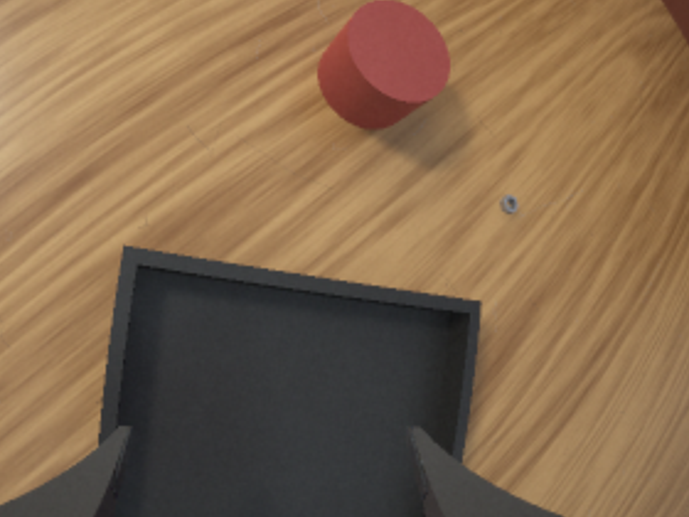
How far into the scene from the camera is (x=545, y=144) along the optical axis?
31.3 cm

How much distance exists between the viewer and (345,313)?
0.805 ft

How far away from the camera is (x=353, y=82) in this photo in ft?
0.748

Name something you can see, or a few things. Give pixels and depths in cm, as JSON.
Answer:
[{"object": "tray", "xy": [279, 400], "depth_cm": 22.9}, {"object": "cylinder", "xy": [382, 65], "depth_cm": 22.4}]

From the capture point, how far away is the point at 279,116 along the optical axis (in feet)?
0.803

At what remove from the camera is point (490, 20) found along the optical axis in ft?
1.011

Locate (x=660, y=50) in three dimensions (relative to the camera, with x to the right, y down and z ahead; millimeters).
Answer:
(297, -186, 395)

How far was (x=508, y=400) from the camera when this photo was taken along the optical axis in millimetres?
283

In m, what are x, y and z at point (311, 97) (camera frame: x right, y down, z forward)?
(-0.016, -0.081, 0.252)

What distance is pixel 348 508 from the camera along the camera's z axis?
237mm

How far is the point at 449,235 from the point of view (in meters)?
0.276
